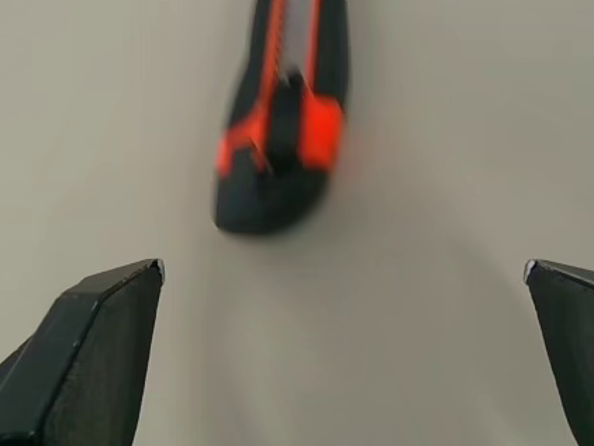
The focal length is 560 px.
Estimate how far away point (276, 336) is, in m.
0.157
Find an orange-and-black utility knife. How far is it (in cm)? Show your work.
Location: (279, 144)
Opposite edges: (247, 64), (348, 84)
Size in the image = sqrt((348 - 247)^2 + (84 - 64)^2) = 103 px
Actual size ≈ 3.3 cm
Depth = focal length * actual size / size in the image = 560 * 3.3 / 103 = 17.9 cm
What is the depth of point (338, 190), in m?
0.172
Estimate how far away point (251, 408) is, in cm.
14.7
